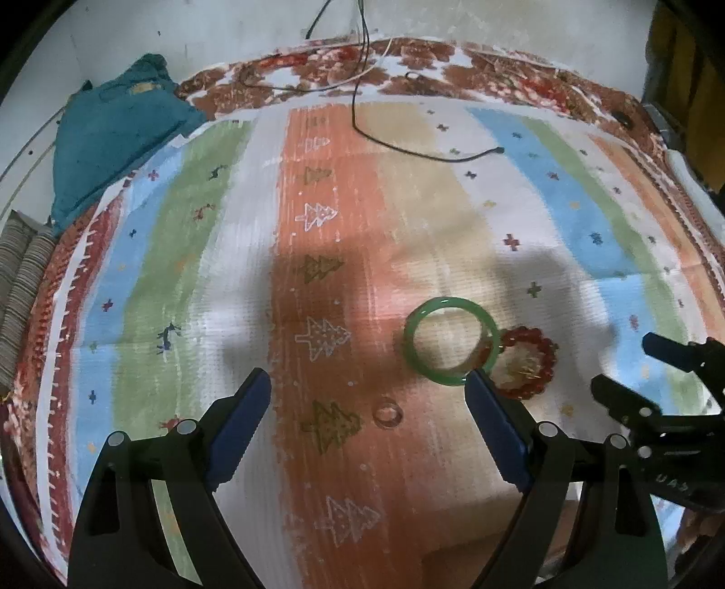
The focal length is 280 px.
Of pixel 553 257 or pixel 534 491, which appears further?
pixel 553 257

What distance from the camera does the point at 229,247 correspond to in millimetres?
247

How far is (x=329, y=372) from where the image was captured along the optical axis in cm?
19.5

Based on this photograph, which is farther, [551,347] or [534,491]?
[551,347]

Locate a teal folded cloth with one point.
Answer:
(113, 132)

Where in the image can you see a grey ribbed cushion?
(21,281)

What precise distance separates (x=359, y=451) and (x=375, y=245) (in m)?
0.172

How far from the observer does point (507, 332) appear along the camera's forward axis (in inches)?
8.18

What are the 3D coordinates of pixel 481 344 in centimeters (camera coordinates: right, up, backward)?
(9.0, -3.6, -20.5)

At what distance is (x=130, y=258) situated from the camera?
0.253m

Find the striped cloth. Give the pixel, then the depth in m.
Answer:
(317, 272), 0.233 m

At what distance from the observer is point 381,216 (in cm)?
26.6

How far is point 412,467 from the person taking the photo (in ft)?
0.530

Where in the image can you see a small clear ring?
(388, 413)

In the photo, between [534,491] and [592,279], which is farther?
[592,279]

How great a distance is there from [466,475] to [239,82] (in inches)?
31.81

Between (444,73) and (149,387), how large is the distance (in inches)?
29.94

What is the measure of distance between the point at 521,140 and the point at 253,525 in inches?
22.96

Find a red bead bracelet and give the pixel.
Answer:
(526, 363)

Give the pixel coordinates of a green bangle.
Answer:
(452, 341)

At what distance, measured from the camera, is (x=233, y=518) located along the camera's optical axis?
13.4 centimetres

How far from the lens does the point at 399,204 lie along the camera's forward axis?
27.4cm

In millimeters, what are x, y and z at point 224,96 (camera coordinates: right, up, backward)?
(-325, 460, -445)
